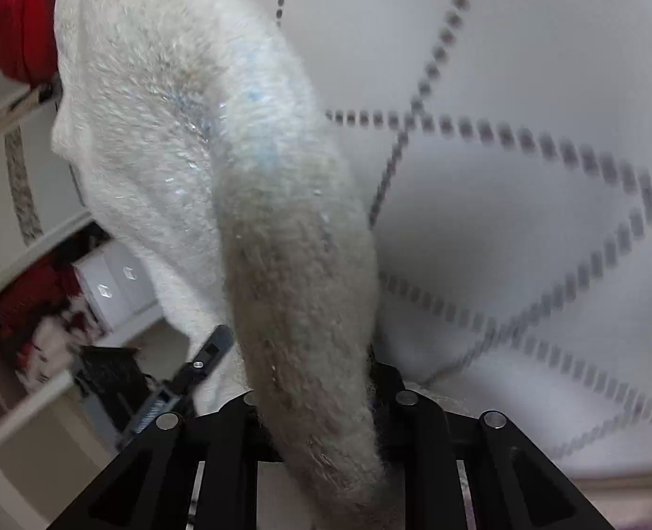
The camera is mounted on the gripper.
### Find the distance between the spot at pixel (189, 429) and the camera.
About 0.062 m from the camera.

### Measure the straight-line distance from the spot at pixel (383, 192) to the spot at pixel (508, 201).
Estimated: 0.043 m.

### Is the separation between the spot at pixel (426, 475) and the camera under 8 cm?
yep

